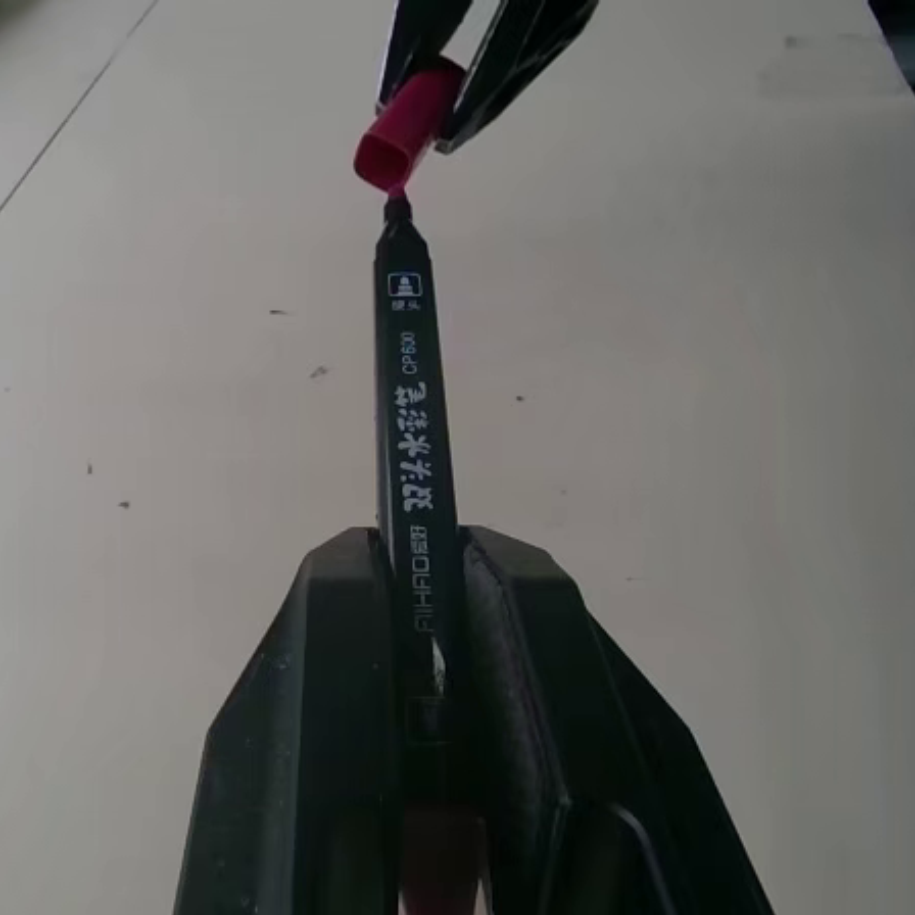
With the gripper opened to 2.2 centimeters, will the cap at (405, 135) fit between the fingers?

yep

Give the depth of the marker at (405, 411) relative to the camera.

roughly 9.9 centimeters

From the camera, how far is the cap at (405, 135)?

roughly 12.9 centimeters

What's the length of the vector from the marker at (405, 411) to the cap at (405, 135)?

roughly 5.7 centimeters

